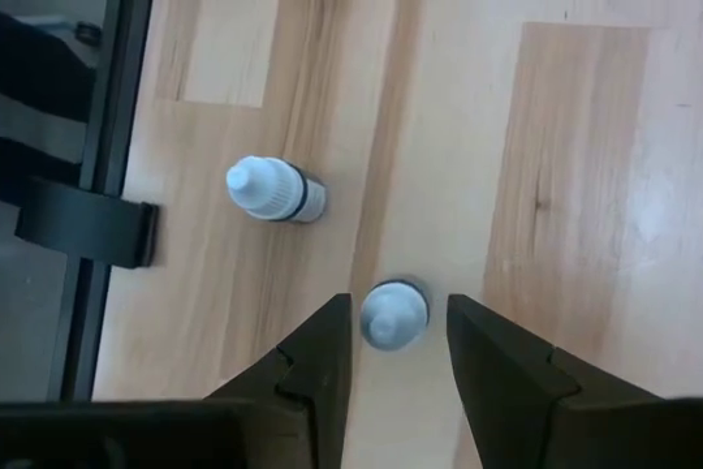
Lining my fingers up with the small white-capped bottle seen at (275, 190) takes a sideways move of thirty-three millimetres left.
Judging by the wrist camera, the tool tip reaches alignment with the small white-capped bottle seen at (275, 190) by moving up.
The lateral offset of the white cap seen at (393, 308) from the gripper fingertips is two millimetres left.
